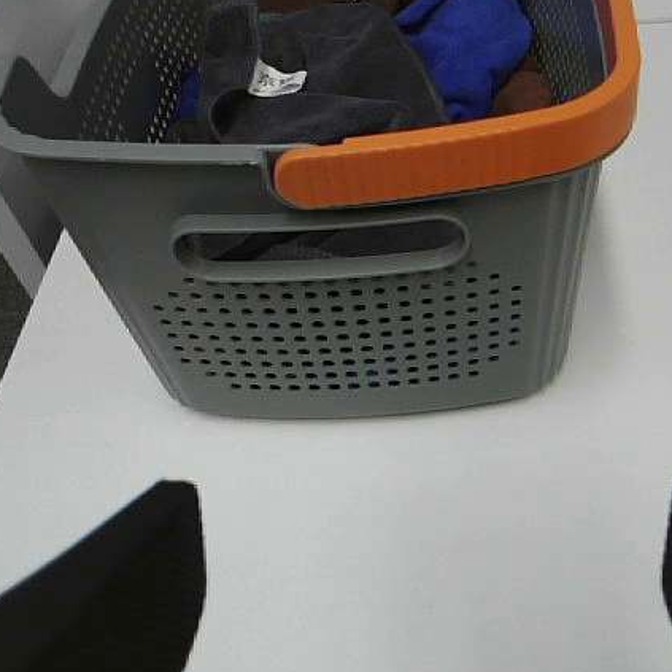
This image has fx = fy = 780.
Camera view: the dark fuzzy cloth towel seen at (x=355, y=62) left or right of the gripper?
Left.
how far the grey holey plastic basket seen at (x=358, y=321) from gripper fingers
~245 millimetres.
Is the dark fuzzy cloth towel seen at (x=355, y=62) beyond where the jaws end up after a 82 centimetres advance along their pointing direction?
Nope.
